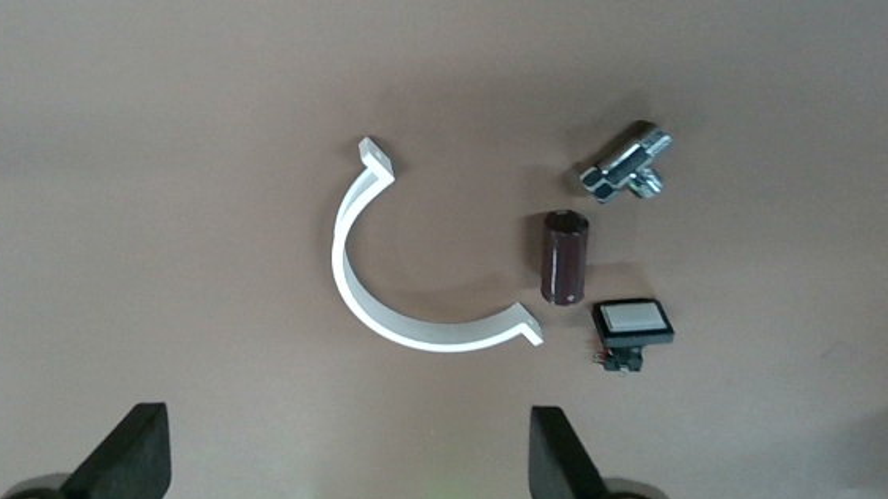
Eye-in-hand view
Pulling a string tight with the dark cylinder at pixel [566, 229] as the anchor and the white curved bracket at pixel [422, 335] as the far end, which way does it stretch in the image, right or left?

left

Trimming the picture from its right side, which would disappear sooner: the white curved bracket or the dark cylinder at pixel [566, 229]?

the dark cylinder

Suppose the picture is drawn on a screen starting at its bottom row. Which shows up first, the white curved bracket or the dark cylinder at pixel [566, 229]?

the white curved bracket

